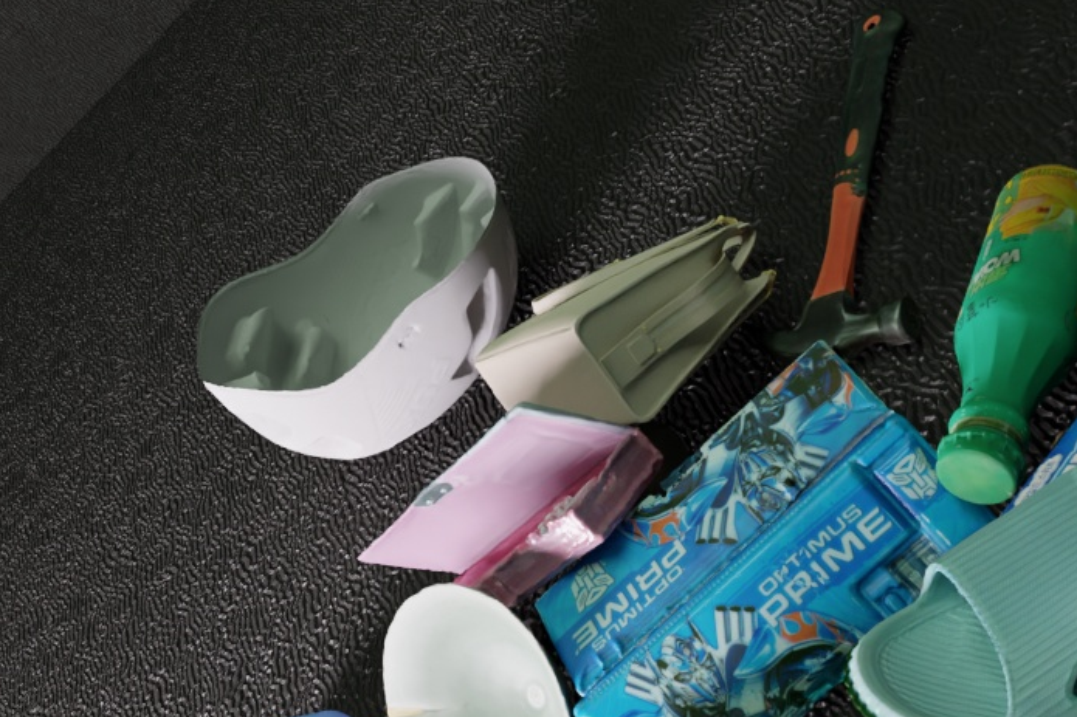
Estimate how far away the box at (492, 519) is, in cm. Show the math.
Opposite edges: (360, 559), (660, 456)
Real size parallel to the image plane ≈ 20.4 cm
Size in pixels = √((660 − 360)² + (559 − 456)²) = 317 px
Focal length ≈ 1420 px
Depth = focal length × real size / size in pixels = 1420 × 20.4 / 317 = 91.4 cm
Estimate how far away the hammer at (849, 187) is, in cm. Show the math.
Opposite edges: (876, 13), (885, 344)
Real size parallel to the image plane ≈ 23.2 cm
Size in pixels = √((885 − 876)² + (344 − 13)²) = 331 px
Depth = focal length × real size / size in pixels = 1420 × 23.2 / 331 = 99.5 cm
